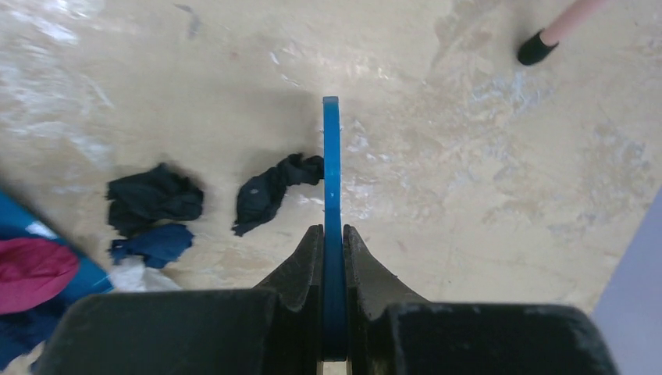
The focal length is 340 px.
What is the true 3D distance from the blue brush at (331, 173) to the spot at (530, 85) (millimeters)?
232
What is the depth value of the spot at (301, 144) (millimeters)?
258
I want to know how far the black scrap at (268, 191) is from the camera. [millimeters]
249
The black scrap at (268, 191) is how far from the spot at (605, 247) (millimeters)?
379
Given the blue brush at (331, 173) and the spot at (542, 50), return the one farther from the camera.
spot at (542, 50)
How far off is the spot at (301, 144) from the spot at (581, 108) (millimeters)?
256
